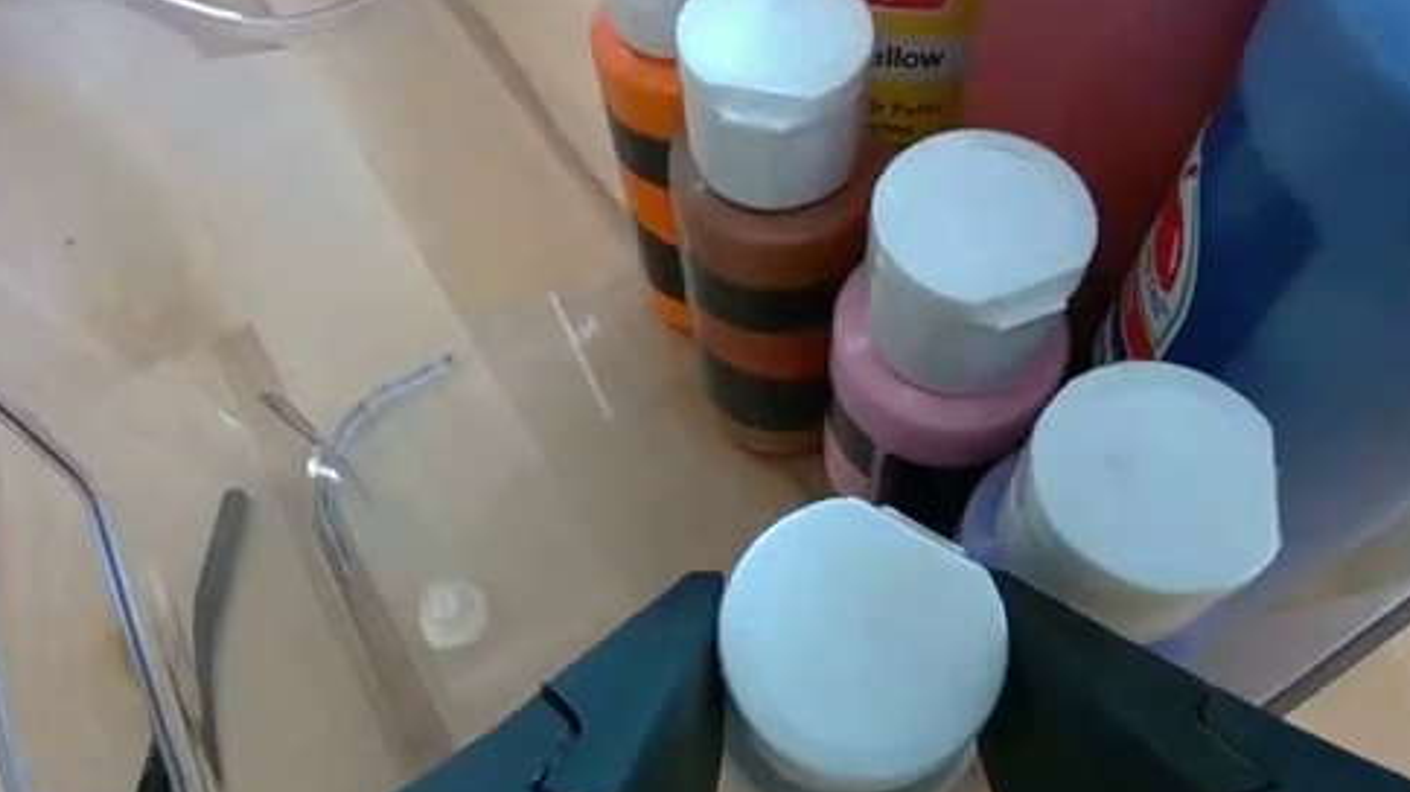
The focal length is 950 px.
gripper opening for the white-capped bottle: 2.6 cm
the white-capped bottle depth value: 8.5 cm
